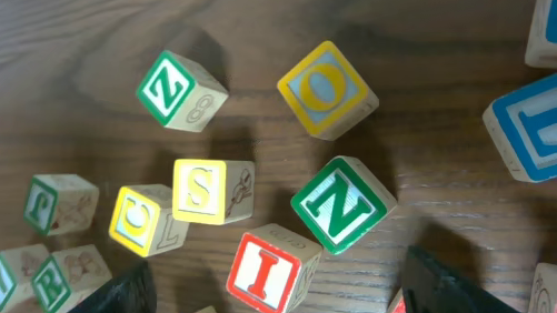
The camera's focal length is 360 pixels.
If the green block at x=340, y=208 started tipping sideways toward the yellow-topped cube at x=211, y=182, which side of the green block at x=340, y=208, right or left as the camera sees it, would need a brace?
left

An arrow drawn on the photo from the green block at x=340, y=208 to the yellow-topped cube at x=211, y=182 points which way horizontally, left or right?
left

